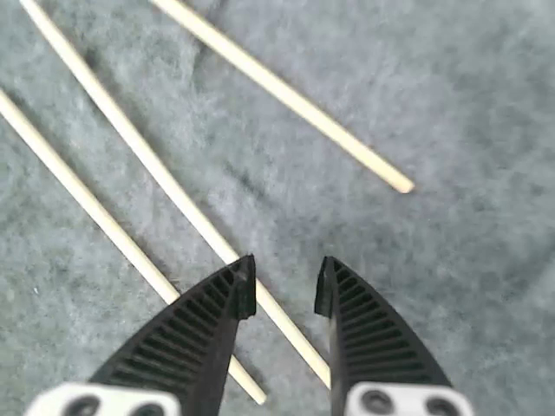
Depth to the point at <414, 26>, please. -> 153 mm
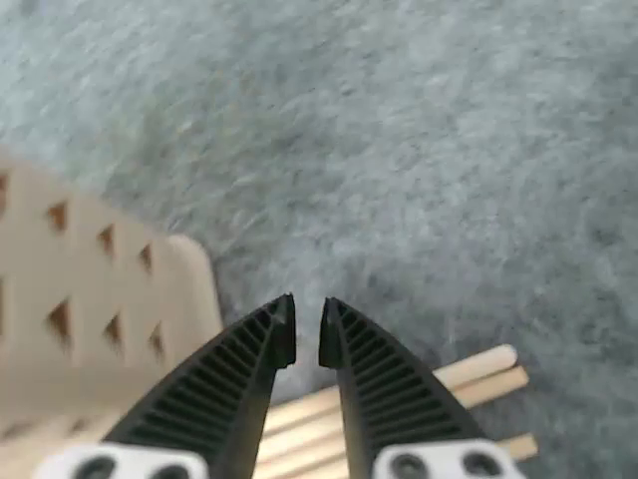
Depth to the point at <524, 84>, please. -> 148 mm
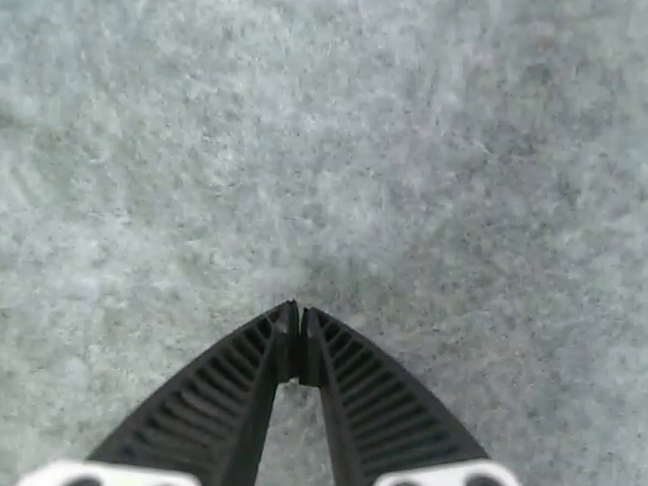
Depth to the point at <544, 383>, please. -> 128 mm
